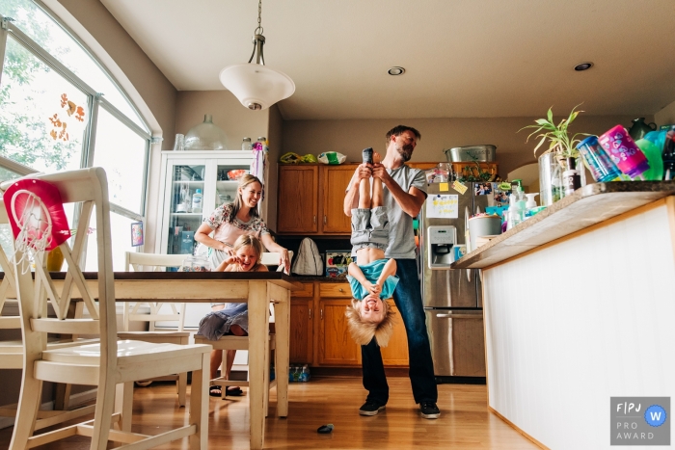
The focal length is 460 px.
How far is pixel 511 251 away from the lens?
2016 millimetres

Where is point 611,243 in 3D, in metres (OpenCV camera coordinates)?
(0.79, 0.05, 1.34)

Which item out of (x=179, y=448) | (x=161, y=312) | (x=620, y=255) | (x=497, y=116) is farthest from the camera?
(x=497, y=116)

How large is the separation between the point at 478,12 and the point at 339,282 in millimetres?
2485

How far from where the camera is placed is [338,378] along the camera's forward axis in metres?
4.13

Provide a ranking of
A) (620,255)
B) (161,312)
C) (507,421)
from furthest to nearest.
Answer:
(161,312) > (507,421) > (620,255)

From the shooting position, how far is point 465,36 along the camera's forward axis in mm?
3449

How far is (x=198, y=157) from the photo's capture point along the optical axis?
4.12 metres

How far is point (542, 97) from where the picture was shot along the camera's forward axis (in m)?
4.47

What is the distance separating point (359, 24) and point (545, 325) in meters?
2.47

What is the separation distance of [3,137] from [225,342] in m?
1.56

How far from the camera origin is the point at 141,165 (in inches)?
162

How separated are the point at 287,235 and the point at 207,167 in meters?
1.13

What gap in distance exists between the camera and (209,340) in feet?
7.82

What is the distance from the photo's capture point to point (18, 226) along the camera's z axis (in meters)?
1.27

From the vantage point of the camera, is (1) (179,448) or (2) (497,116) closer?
(1) (179,448)

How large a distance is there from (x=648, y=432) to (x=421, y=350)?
1227 mm

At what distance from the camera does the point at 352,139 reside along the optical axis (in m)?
5.07

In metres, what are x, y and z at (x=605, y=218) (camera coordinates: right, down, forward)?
(0.78, -0.02, 1.35)

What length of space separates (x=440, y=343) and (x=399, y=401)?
108cm

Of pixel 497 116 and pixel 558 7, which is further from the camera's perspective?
pixel 497 116

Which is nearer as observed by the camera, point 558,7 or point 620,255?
point 620,255

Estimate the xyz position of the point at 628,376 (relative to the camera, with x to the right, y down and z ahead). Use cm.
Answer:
(80, 42, 128)
